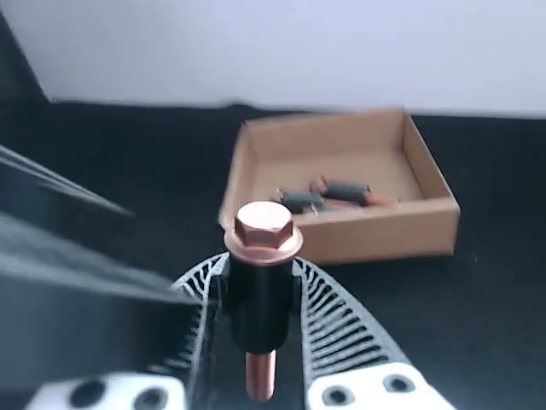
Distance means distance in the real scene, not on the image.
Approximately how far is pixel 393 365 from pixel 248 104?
0.477 meters

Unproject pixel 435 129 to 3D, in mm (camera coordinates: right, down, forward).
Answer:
(160, -79, 403)

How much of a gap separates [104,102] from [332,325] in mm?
636

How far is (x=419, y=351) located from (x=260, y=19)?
15.50 inches

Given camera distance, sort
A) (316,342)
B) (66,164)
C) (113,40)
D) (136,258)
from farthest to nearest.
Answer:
(113,40) → (66,164) → (136,258) → (316,342)

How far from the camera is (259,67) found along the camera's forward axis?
487 millimetres

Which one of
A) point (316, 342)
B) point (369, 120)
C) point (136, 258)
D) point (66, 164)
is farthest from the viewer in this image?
point (66, 164)

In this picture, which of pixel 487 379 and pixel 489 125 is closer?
pixel 487 379

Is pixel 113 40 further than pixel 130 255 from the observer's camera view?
Yes

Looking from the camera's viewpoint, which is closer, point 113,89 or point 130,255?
point 130,255

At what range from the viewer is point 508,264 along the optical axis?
250mm

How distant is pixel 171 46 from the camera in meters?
0.517

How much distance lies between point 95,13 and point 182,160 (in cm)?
28.0

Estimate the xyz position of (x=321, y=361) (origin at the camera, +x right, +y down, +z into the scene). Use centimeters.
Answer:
(0.9, 3.4, 8.5)

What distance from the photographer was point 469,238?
0.272m

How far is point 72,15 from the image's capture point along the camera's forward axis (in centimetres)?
54.6

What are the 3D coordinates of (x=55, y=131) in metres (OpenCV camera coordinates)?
(-0.319, -0.103, 0.543)

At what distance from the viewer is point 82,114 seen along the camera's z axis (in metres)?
0.582

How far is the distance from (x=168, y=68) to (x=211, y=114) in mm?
96

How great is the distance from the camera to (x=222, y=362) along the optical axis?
0.730 feet

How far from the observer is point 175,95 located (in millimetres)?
561

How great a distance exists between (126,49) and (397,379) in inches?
23.10

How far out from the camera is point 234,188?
30.6cm
